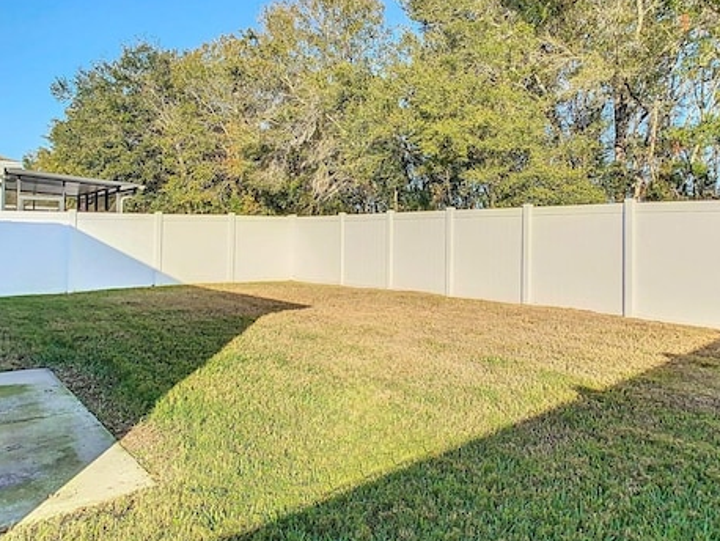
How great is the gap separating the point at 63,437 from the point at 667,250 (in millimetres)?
7148

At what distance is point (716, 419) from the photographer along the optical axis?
3.57 metres

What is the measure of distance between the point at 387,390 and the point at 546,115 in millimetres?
9893

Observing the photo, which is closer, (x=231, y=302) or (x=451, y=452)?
(x=451, y=452)

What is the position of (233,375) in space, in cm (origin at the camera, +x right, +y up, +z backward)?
(-108, -89, -494)

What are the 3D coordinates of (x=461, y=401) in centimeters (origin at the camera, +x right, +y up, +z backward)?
(75, -95, -406)

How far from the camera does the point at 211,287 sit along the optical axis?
1282cm

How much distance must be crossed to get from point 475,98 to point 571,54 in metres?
2.29

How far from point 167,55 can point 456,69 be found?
57.4ft

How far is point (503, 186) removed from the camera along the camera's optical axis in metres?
11.6

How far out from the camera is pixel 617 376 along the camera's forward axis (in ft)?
15.3

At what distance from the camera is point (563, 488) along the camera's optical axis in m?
2.68

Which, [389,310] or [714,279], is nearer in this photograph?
[714,279]

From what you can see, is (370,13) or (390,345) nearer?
(390,345)

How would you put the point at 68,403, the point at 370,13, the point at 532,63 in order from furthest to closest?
the point at 370,13 → the point at 532,63 → the point at 68,403

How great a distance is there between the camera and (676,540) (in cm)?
223

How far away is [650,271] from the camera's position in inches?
295

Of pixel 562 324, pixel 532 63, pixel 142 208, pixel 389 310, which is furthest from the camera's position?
pixel 142 208

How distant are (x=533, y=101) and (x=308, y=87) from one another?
660 cm

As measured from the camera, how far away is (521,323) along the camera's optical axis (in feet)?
24.5

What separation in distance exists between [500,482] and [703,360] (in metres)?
3.58

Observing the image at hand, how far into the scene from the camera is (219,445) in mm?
3357

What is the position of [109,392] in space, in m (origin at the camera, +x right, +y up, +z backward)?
(-1.90, -0.92, -4.44)
